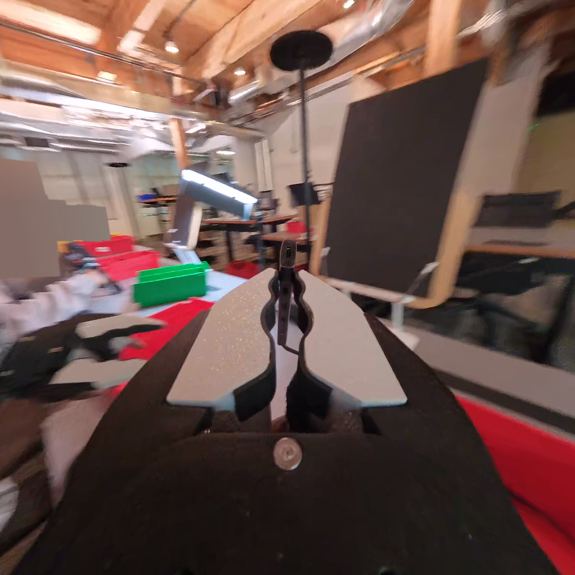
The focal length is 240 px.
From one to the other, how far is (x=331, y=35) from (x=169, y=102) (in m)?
3.107

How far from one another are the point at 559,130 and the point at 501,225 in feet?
16.696

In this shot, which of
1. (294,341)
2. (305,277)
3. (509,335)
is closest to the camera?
(305,277)

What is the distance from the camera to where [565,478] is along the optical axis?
275 mm

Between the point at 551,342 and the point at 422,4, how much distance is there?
13.484ft

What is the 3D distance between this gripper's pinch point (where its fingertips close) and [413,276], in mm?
448

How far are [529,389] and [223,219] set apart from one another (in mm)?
3108

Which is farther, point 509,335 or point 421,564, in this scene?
point 509,335

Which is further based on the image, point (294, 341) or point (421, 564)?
point (294, 341)

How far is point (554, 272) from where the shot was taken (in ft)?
4.153

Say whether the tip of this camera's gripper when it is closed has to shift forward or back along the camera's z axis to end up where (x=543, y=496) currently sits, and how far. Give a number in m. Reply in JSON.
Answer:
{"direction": "forward", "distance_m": 0.148}

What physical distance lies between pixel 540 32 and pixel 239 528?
6744 millimetres

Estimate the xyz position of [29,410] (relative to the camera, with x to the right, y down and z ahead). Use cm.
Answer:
(-50.8, 24.2, 47.5)

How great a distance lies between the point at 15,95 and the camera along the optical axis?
313.0 cm

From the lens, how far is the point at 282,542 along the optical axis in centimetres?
3.9

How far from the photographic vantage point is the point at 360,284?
584 millimetres

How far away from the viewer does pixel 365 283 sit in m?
0.576

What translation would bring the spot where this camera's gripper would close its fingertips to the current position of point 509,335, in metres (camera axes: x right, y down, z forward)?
(1.633, 0.363, 1.626)

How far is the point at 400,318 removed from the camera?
59.8cm

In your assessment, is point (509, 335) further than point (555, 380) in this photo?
Yes

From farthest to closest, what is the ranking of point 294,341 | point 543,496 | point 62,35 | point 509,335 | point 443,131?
point 62,35
point 509,335
point 294,341
point 443,131
point 543,496

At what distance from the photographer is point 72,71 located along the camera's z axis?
12.452 feet

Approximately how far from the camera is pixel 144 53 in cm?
381.4

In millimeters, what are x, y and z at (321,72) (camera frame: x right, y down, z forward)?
(614, -3875, 4357)

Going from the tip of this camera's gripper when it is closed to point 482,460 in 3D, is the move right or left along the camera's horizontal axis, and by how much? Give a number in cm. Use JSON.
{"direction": "right", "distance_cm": 4.3}

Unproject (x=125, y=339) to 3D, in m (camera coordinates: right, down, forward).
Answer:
(-0.218, 0.070, 0.325)

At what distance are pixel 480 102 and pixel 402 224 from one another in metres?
0.238
